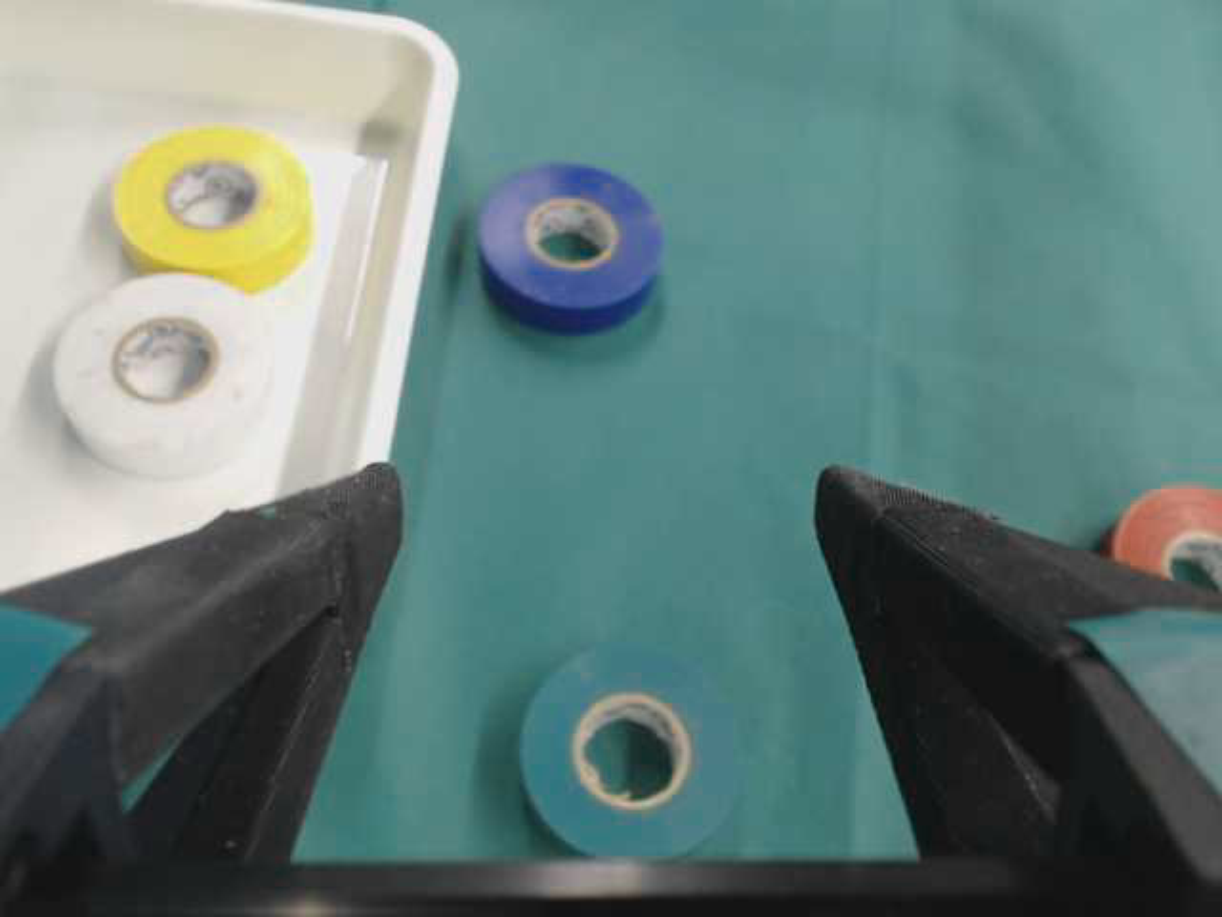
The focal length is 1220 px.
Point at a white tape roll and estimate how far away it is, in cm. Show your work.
Location: (163, 367)
Edges: (57, 361), (267, 387)
Apparent size = √((267 - 57)² + (387 - 361)²) = 212 px
Actual size ≈ 7.4 cm
Distance = focal length × actual size / apparent size = 1220 × 7.4 / 212 = 42.6 cm
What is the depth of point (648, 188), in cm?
53.2
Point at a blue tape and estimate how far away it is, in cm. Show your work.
Location: (554, 295)
Edges: (480, 249), (661, 249)
Apparent size = 661 - 480 = 181 px
Actual size ≈ 7.3 cm
Distance = focal length × actual size / apparent size = 1220 × 7.3 / 181 = 49.2 cm
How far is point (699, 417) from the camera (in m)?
0.48
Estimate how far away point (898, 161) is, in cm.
55.7
